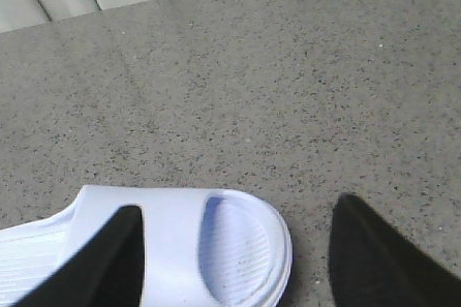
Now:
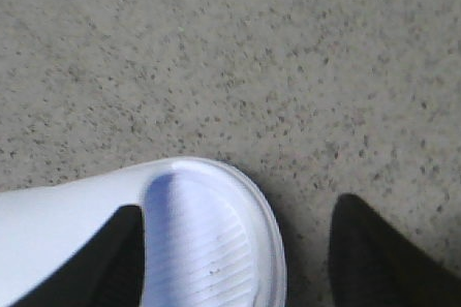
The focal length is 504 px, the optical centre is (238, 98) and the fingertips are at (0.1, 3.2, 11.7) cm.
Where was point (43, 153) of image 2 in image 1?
[120, 177]
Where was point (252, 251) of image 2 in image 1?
[270, 249]
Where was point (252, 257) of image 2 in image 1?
[270, 253]
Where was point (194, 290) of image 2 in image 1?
[226, 272]
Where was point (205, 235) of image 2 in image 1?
[238, 240]
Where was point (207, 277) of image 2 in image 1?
[236, 265]
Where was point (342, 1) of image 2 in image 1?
[353, 113]
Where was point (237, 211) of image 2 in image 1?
[264, 225]
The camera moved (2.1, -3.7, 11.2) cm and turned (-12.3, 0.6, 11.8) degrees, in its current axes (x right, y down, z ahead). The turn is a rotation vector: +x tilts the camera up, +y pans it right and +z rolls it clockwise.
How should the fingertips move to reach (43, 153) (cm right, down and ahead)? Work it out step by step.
Same point in image 1: (120, 177)
Lens distortion: small
With the camera's turn undone = (120, 177) rotated by (12.3, -0.6, -11.8) degrees = (124, 92)
Shift in x = 124 - 43 = 81 px
Pixels from centre = 124 - 238 = -114 px
Depth = (focal length × move right - pixels from centre × move ahead) / shift = (504 × 2.1 - (-114) × 11.2) / 81 = (1058.4 - (-1276.8)) / 81 = 2335.2 / 81 = 28.8 cm
Right of the camera = (x - centre x) × depth / focal length = (43 - 238) × 28.8 / 504 = -11.1 cm
Down from the camera = (y - centre y) × depth / focal length = (153 - 98) × 28.8 / 504 = 3.1 cm
From the fingertips = (right, down, depth) - fingertips = (-11.1, 3.1, 28.8) - (0.1, 3.2, 11.7) = (-11.2, -0.1, 17.1) cm
Between the fingers? no
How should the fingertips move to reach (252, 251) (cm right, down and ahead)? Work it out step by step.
Same point in image 1: (270, 249)
Lens distortion: small
With the camera's turn undone = (270, 249) rotated by (12.3, -0.6, -11.8) degrees = (282, 129)
Shift in y = 129 - 251 = -122 px
Pixels from centre = 129 - 98 = 31 px
Depth = (focal length × move down - pixels from centre × move ahead) / shift = (504 × (-3.7) - 31 × 11.2) / (-122) = (-1864.8 - 347.2) / (-122) = -2212 / (-122) = 18.1 cm
Right of the camera = (x - centre x) × depth / focal length = (252 - 238) × 18.1 / 504 = 0.5 cm
Down from the camera = (y - centre y) × depth / focal length = (251 - 98) × 18.1 / 504 = 5.5 cm
From the fingertips = (right, down, depth) - fingertips = (0.5, 5.5, 18.1) - (0.1, 3.2, 11.7) = (0.4, 2.3, 6.4) cm
Between the fingers? no
